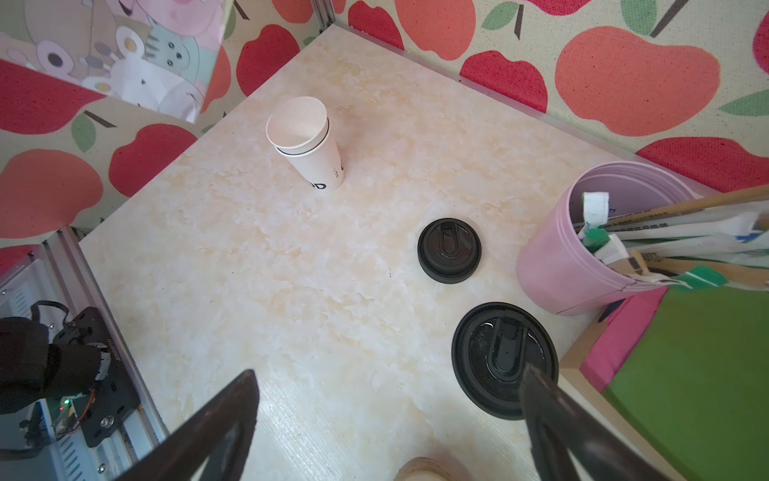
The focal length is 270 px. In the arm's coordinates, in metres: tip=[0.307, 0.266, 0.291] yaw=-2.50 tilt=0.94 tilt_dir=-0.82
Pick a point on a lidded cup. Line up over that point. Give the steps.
Lidded cup: pixel (487, 346)
Where the gripper would land: (418, 379)
Gap right in the image ≈ 0.066 m
Gap up in the image ≈ 0.026 m
Image right, in the arm's axes = (cos(yaw), sin(yaw)) = (cos(-2.50), sin(-2.50)) = (-0.801, -0.598)
Image up, in the arm's axes = (-sin(yaw), cos(yaw)) = (0.598, -0.801)
Move = gap right · image right + gap up · image up = 0.066 · (-0.801, -0.598) + 0.026 · (0.598, -0.801) = (-0.037, -0.060) m
Goal = tip + move = (0.307, 0.266) + (-0.037, -0.060) = (0.270, 0.206) m
Distance to move = √((-0.037)² + (-0.060)²) = 0.070 m
Lined up before the move (within 0.02 m)? 0.070 ≥ 0.02, so no
